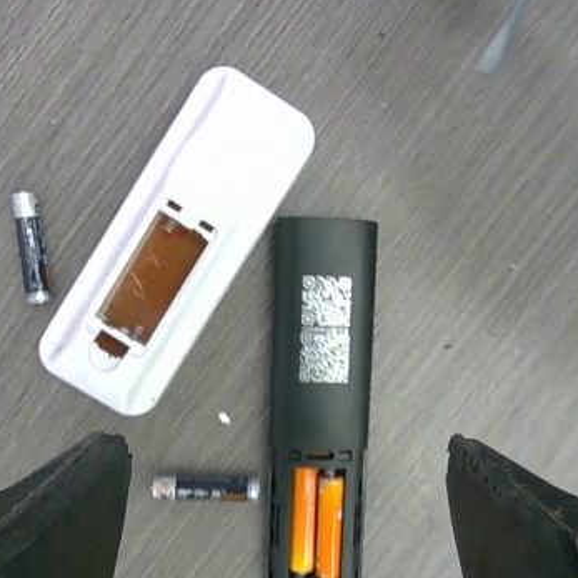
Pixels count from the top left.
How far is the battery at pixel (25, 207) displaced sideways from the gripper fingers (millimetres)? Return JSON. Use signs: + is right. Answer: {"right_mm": -99}
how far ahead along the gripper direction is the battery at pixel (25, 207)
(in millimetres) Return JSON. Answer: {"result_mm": 122}
